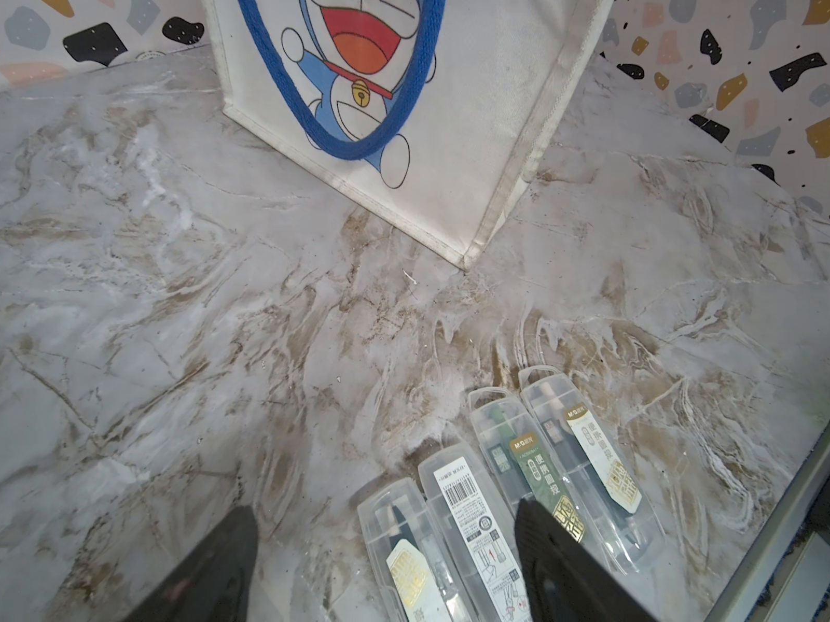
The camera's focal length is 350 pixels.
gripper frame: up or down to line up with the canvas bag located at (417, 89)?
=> up
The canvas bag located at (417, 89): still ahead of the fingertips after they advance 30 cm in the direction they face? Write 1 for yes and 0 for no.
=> 0
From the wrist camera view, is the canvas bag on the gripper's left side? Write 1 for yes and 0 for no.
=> 0
